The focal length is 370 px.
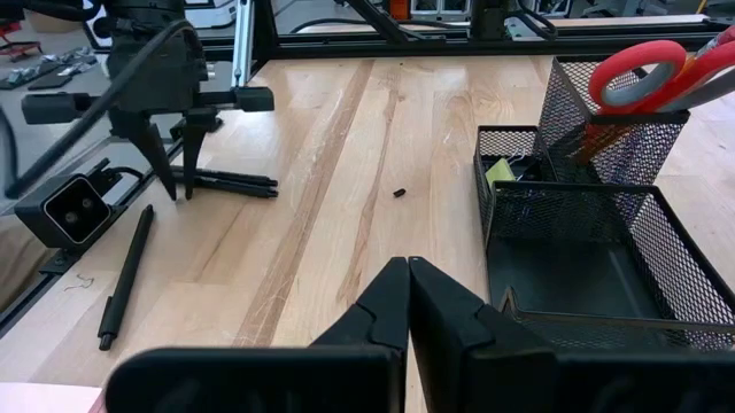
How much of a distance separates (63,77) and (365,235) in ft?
11.463

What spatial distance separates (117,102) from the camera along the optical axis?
0.896ft

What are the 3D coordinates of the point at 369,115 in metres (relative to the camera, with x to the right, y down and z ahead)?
(0.000, -0.109, 0.440)

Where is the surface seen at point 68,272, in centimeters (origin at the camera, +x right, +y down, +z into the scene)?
(-23.1, 5.0, 28.2)

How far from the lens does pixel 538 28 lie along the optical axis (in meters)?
0.541

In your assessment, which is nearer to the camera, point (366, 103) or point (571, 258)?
point (571, 258)

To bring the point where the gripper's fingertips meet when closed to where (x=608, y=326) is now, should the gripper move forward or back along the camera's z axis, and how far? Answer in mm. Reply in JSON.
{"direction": "forward", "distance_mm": 67}

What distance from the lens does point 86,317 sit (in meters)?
0.250

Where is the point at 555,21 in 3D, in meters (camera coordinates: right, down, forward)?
(0.314, -0.314, 0.621)

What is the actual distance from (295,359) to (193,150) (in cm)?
34.3

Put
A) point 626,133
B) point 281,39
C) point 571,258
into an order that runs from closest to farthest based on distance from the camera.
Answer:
point 626,133, point 571,258, point 281,39

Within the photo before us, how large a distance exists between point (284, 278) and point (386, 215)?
3.80 inches

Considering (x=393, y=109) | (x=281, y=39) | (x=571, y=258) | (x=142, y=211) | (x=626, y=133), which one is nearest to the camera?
(x=626, y=133)

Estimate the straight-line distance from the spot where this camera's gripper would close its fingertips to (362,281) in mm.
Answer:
153

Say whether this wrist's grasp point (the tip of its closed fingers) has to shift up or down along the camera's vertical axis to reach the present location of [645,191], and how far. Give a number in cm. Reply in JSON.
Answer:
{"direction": "up", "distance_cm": 2.8}

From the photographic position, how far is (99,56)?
2740mm

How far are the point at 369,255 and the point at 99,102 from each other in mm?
210

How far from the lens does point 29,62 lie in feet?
9.548

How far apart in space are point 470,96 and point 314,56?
0.277m

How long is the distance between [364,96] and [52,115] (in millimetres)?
318

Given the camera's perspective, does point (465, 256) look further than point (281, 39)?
No

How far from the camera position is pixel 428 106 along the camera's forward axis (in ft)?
1.466

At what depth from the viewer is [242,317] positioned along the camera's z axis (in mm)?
243

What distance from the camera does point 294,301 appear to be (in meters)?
0.249

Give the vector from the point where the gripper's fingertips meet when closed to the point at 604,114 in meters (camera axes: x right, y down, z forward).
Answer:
(0.122, -0.071, 0.098)

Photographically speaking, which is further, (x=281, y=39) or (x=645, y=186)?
(x=281, y=39)

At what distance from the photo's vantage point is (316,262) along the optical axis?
0.274 meters
